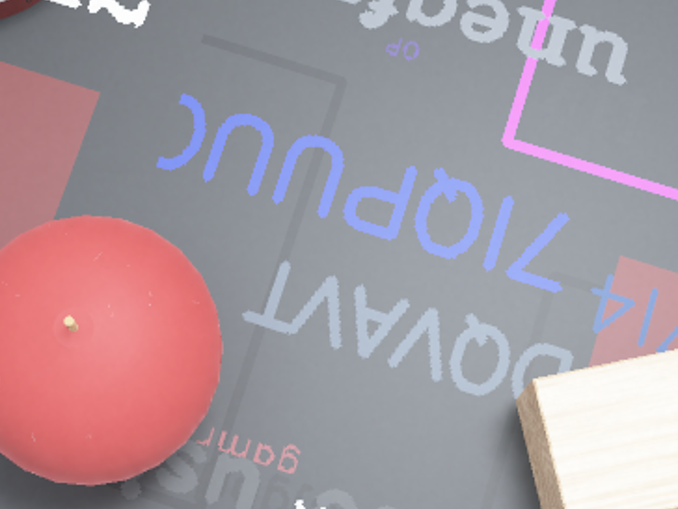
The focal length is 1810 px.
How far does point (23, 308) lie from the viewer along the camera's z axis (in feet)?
1.61

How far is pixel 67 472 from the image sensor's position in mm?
503

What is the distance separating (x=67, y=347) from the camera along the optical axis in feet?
1.59

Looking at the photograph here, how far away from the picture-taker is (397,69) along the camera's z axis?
57.9cm

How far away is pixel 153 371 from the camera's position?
0.49 meters
